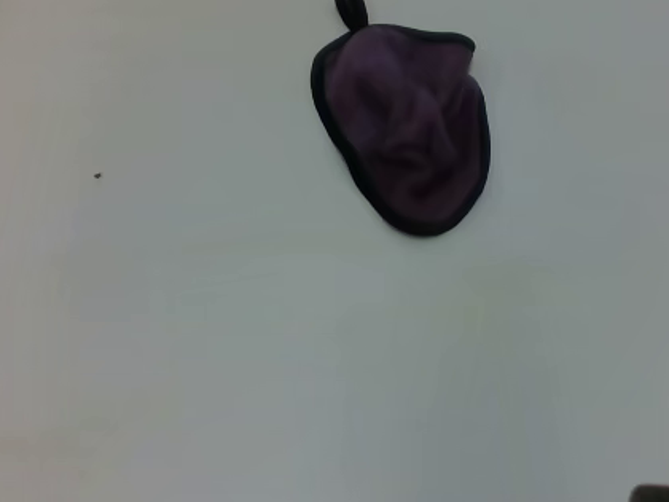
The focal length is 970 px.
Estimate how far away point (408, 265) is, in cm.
56.7
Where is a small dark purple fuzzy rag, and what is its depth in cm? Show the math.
Pixel: (411, 126)
Endpoints: (313, 90), (490, 147)
Apparent size = sqrt((490 - 313)^2 + (147 - 90)^2) = 186 px
Actual size: about 12.1 cm
Depth = focal length * actual size / apparent size = 970 * 12.1 / 186 = 63.1 cm
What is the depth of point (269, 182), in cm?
59.2
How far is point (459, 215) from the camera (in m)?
0.58
